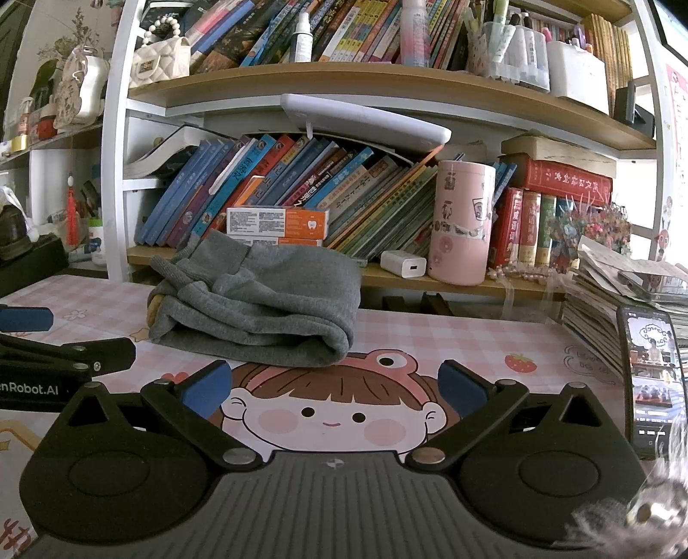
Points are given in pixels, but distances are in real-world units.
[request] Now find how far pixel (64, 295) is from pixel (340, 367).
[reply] 0.456 m
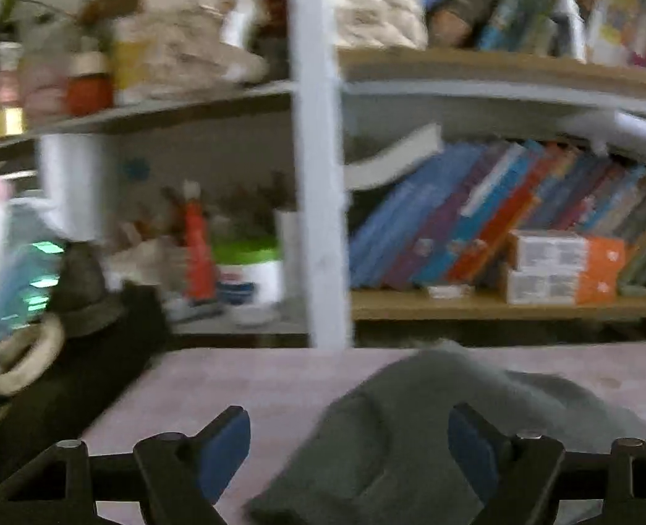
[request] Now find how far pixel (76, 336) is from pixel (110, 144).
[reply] 0.453 m
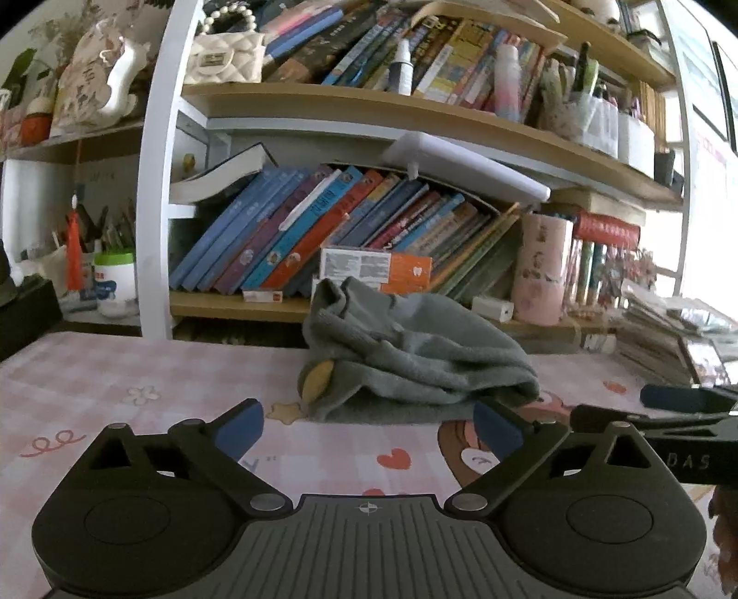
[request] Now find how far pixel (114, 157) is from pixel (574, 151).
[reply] 0.899 m
